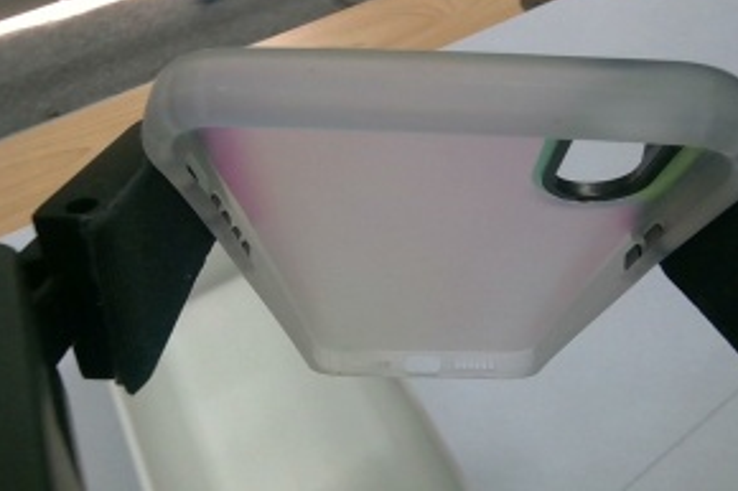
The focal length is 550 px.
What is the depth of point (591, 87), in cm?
6.0
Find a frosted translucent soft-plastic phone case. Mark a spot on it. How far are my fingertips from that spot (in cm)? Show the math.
Where the fingertips would meet: pixel (416, 161), depth ≈ 10.8 cm
Frosted translucent soft-plastic phone case: pixel (433, 258), depth ≈ 10.0 cm
Ahead = object depth - fingertip depth = 10.0 - 10.8 = -0.8 cm
Right of the fingertips ≈ 0.3 cm
Down from the fingertips ≈ 1.8 cm
Total distance = √(ahead² + right² + down²) = √((-0.8)² + 0.3² + 1.8²) = 2.0 cm
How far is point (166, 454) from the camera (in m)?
0.271
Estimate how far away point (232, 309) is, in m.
0.309
